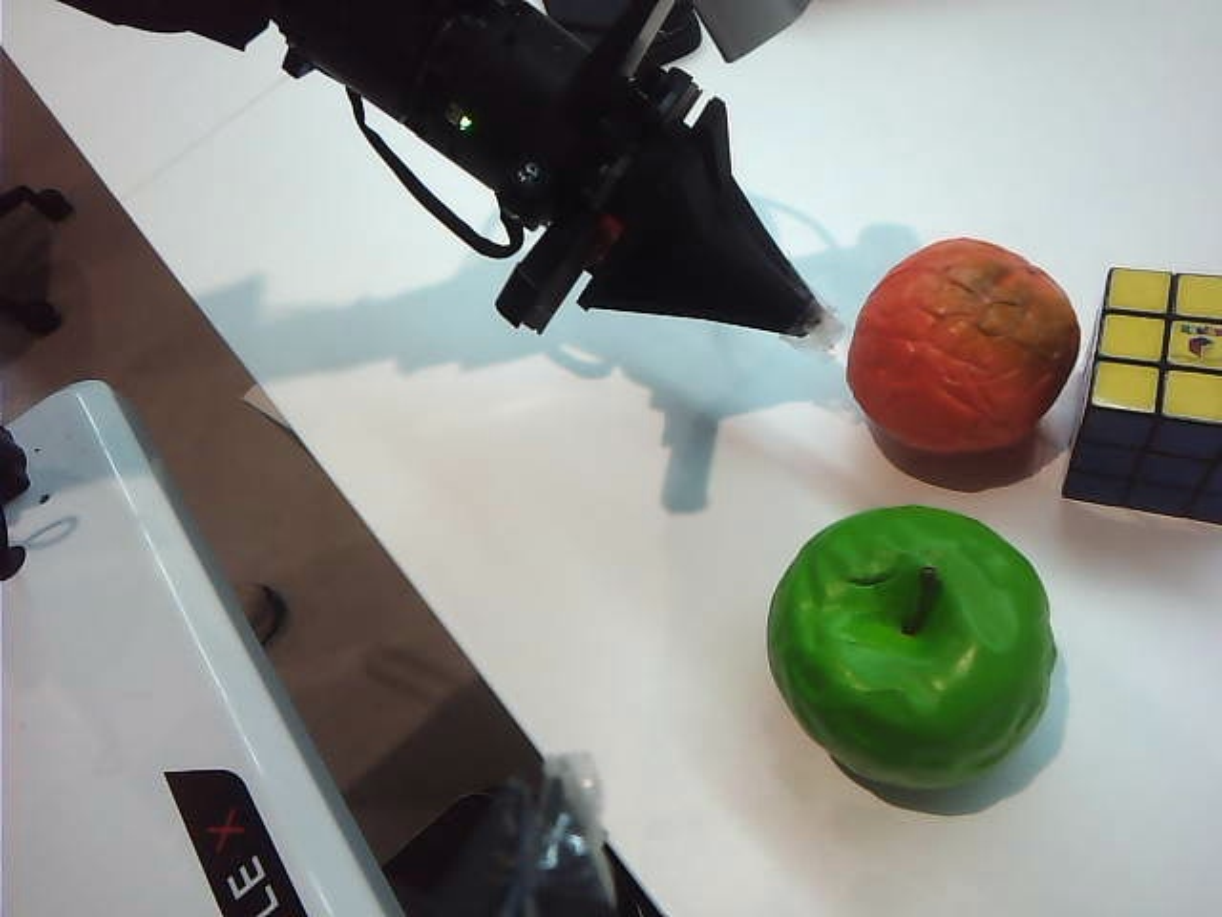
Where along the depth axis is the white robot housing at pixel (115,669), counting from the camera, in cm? I'd estimate 39.6 cm.
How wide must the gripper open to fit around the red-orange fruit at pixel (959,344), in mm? It measures about 69 mm.
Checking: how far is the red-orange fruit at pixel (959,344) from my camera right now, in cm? It's roughly 27.5 cm from the lens.
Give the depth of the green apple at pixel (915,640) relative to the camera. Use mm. Maybe 239 mm.
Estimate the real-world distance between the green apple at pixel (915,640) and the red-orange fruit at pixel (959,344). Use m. Best guess: 0.097 m.
